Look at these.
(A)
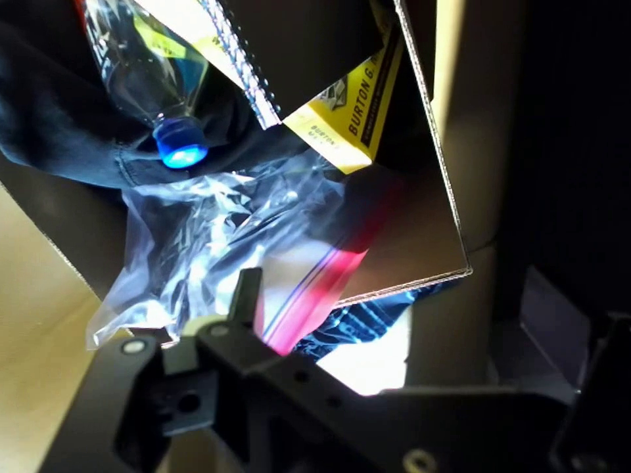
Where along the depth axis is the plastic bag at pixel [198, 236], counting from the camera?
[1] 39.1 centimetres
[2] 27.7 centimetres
1
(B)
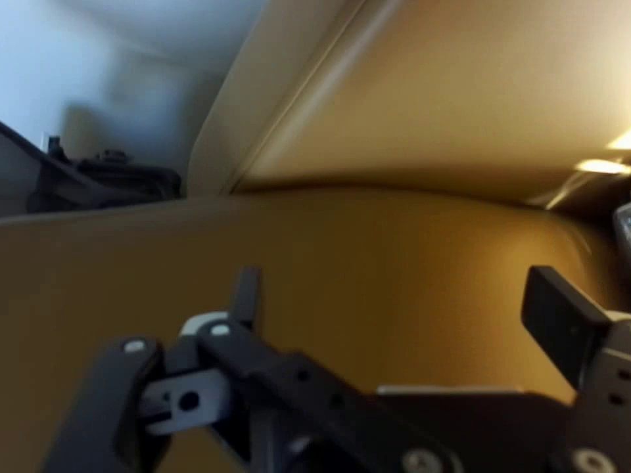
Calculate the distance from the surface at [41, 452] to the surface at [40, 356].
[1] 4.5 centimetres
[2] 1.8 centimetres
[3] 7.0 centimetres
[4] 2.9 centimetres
1
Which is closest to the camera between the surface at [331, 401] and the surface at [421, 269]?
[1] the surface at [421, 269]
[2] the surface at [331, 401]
2
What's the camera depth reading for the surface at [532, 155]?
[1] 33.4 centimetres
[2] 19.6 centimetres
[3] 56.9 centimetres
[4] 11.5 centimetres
1
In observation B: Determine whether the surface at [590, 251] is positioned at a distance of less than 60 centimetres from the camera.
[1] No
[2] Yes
2
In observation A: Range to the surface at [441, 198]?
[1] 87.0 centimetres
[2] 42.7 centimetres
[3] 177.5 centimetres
2
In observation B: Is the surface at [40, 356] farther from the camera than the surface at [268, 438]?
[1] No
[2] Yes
2
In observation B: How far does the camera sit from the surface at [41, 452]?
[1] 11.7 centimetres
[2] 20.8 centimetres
2
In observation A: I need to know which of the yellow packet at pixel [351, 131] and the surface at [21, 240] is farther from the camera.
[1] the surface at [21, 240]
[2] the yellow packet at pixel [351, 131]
1
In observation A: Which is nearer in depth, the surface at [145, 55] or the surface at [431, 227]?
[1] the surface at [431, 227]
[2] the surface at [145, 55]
2
